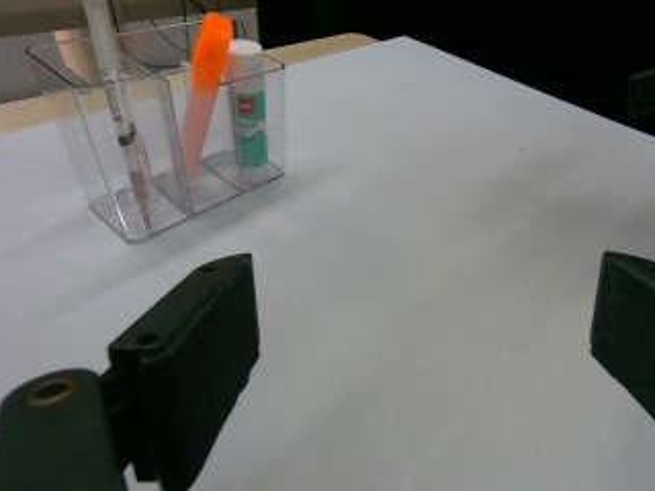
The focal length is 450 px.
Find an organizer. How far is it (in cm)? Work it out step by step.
Pixel: (140, 209)
Edges: (68, 150), (280, 63)
Size in pixels = √((280 − 68)² + (150 − 63)²) = 229 px
True size ≈ 13.8 cm
Depth = focal length × true size ÷ size in pixels = 450 × 13.8 ÷ 229 = 27.1 cm
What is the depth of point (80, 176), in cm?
27.2
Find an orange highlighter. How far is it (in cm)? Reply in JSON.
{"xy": [213, 29], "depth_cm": 25.7}
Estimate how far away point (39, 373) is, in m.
0.21
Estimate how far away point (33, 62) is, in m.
0.23
